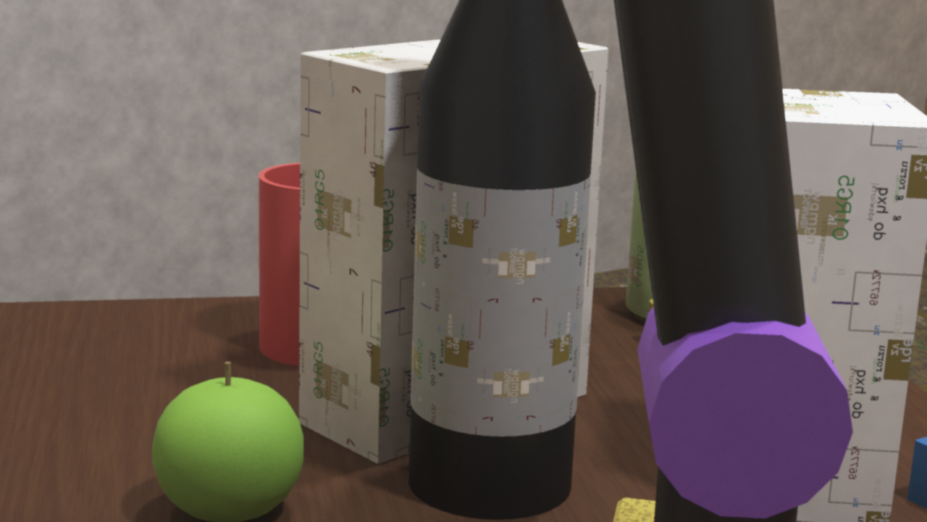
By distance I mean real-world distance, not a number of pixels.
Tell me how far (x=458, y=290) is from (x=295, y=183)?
0.255 m

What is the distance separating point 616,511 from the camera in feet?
1.973

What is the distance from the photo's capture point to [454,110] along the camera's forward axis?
0.605 meters

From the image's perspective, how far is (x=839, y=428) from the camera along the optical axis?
1.273ft

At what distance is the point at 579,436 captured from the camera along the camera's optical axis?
742 mm

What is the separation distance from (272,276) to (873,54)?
3.956 m

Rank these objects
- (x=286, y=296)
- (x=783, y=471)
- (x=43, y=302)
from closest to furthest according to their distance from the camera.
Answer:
(x=783, y=471)
(x=286, y=296)
(x=43, y=302)

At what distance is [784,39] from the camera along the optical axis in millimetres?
4273

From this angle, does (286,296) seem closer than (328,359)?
No

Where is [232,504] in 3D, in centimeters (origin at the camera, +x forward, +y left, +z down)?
(61.3, 9.6, 10.1)

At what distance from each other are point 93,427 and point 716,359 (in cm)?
43.2

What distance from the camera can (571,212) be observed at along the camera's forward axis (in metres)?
0.623

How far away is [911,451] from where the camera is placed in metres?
0.739

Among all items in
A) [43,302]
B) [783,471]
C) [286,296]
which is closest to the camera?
[783,471]

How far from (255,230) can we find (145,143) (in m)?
0.355

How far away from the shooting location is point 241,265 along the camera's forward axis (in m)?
3.549

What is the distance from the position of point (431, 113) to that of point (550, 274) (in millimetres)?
85

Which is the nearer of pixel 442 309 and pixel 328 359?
pixel 442 309

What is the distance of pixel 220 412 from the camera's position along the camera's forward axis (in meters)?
0.613

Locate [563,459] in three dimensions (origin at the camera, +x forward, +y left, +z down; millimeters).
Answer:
(660, -45, 89)

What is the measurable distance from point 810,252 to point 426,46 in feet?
0.715

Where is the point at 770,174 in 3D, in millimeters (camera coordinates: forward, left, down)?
(384, -80, -23)
